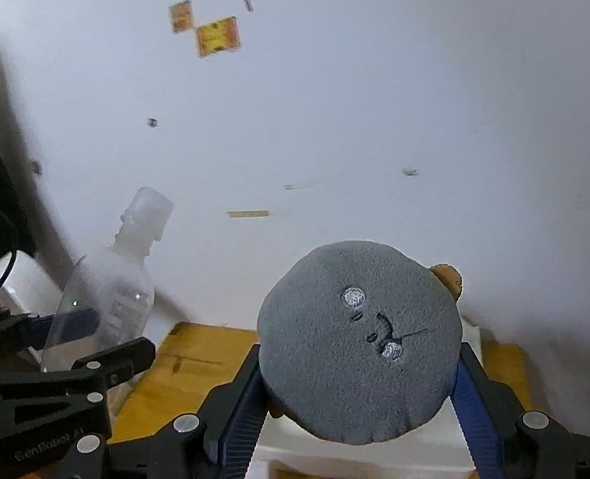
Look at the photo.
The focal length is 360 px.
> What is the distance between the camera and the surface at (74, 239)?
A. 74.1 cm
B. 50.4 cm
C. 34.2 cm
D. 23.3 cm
A
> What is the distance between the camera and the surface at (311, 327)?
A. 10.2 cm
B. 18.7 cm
A
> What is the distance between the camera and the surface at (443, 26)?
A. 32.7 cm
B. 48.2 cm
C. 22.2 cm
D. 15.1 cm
A
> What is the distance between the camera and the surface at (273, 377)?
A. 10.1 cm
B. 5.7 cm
A
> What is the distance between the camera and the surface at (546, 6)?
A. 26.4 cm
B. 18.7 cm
A
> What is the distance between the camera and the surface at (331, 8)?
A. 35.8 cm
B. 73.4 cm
A
